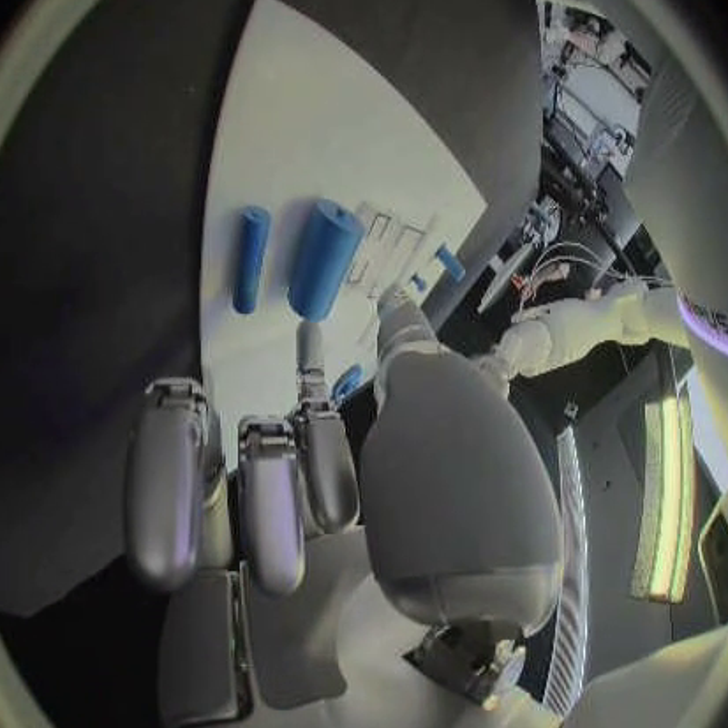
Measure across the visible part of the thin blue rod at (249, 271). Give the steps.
True span ≈ 5.0 cm
Edge pixels: (245, 314), (256, 207)
Span in the image = √((256 - 245)² + (314 - 207)²) = 108 px
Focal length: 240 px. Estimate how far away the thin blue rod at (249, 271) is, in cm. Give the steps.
Distance from the camera = focal length × true span / span in the image = 240 × 5.0 / 108 = 11.1 cm
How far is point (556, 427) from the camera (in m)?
2.397
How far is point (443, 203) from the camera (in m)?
0.222
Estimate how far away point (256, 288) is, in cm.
12.2
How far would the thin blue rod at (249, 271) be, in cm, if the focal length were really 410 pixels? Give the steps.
Distance from the camera = focal length × true span / span in the image = 410 × 5.0 / 108 = 19.0 cm
